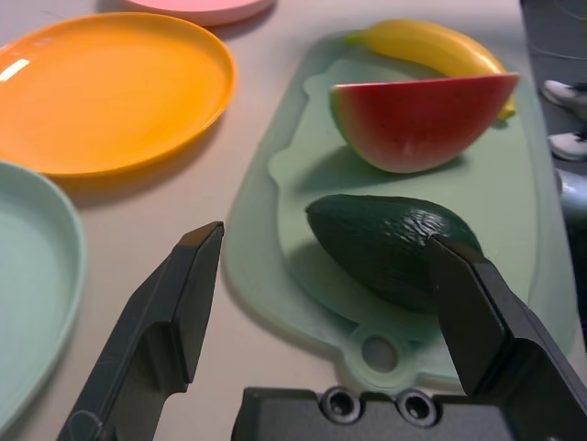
Tell me which of the point at (398, 385) and the point at (493, 367) sits nearer to the lens.
(1) the point at (493, 367)
(2) the point at (398, 385)
=> 1
How far apart are the point at (423, 138) and the point at (465, 358) in real space, point to point?
(1) 32.8 centimeters
(2) 17.8 centimeters
=> 2
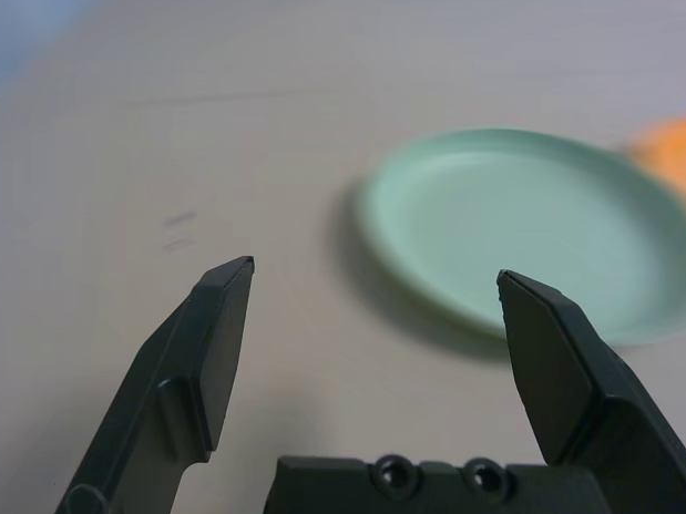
Tell me which of the point at (65, 345) and the point at (490, 225) sits nearer to the lens.
(1) the point at (490, 225)
(2) the point at (65, 345)
=> 2
How far apart are the point at (481, 135) and the point at (65, 345) in real space, point to point?
(1) 138.8 centimeters
(2) 64.2 centimeters
(3) 300.0 centimeters
(4) 29.7 centimeters
=> 4
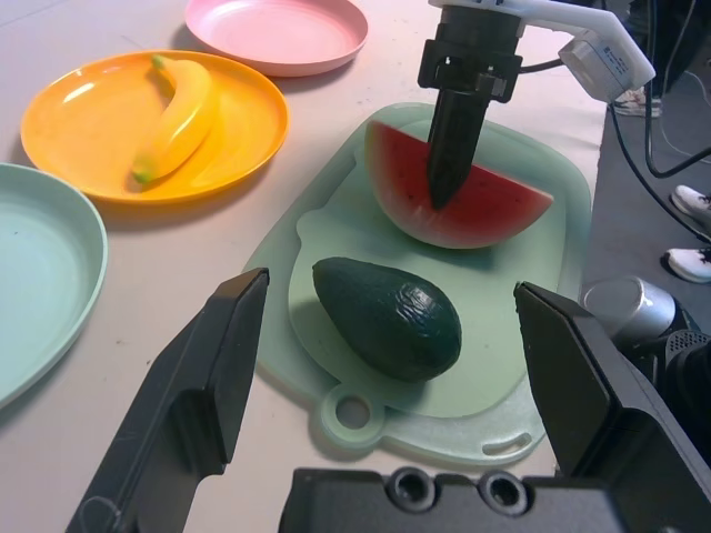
Tell me which of the point at (406, 430) and the point at (589, 484) sits nearer to the lens.
(1) the point at (589, 484)
(2) the point at (406, 430)
=> 1
How far apart are the point at (33, 412) and the point at (406, 430) in real space, point to point?
(1) 32.8 centimeters
(2) 20.1 centimeters
(3) 12.4 centimeters
=> 2
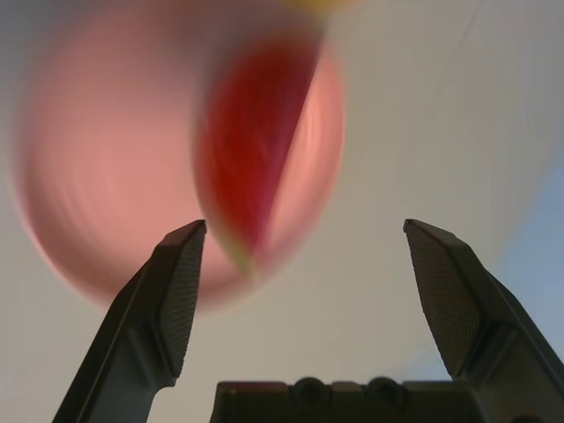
Tell me which of the point at (58, 88) and the point at (309, 78) sits nearer to the lens.
(1) the point at (309, 78)
(2) the point at (58, 88)
=> 2
How far apart are the point at (227, 284) and the point at (154, 137) in real space, point to point?
(1) 17.9 centimeters
(2) 11.4 centimeters
(3) 44.1 centimeters
(4) 28.1 centimeters
=> 2
